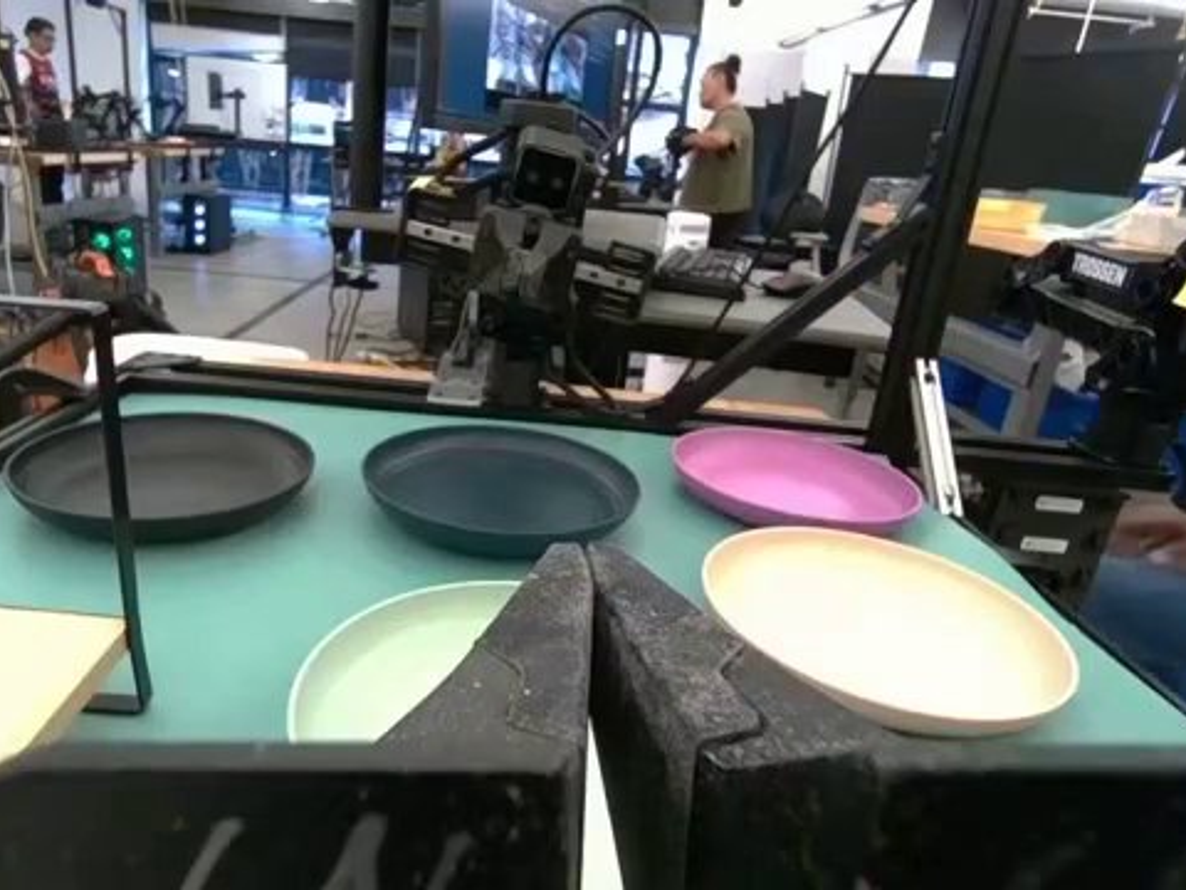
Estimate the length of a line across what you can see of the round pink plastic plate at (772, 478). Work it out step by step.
True size ≈ 18.4 cm
Edge pixels: (681, 471), (917, 490)
Apparent size = √((917 - 681)² + (490 - 471)²) = 237 px
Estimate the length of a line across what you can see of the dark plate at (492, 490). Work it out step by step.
True size ≈ 19.4 cm
Edge pixels: (368, 483), (636, 501)
Apparent size = √((636 - 368)² + (501 - 483)²) = 269 px
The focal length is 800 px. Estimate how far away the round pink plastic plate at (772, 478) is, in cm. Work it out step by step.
Distance = focal length × true size / apparent size = 800 × 18.4 / 237 = 62.1 cm
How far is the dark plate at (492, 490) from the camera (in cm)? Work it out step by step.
Distance = focal length × true size / apparent size = 800 × 19.4 / 269 = 57.7 cm
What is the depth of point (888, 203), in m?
2.581
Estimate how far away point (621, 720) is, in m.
0.081
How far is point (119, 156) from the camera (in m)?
3.823
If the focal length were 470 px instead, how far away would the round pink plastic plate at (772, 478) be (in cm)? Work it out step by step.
Distance = focal length × true size / apparent size = 470 × 18.4 / 237 = 36.5 cm
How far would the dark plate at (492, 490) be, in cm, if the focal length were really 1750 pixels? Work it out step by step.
Distance = focal length × true size / apparent size = 1750 × 19.4 / 269 = 126.2 cm
